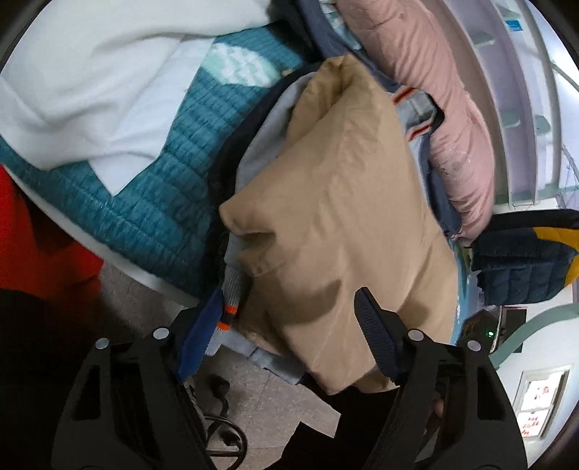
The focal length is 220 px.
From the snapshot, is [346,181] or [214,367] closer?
[346,181]

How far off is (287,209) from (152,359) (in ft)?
0.285

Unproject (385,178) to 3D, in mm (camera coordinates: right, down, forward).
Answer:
(71, -40, 151)

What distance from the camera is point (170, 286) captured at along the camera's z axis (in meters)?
0.134

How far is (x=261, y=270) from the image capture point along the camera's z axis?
4.35 inches

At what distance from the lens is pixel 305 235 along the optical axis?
113 millimetres

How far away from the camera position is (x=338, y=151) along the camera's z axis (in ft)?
0.403

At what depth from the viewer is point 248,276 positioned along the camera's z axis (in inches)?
4.91

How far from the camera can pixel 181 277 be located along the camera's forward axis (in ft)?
0.439

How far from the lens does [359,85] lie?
0.147m

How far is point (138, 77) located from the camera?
0.312ft

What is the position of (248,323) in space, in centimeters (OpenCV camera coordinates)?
(-2.6, 5.6, 12.8)

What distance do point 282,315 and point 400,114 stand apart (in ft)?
1.578

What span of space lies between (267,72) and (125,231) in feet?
0.683

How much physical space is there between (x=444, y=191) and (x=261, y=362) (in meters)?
0.682

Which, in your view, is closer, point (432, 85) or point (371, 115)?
point (371, 115)

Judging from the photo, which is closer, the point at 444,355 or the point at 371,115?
the point at 444,355
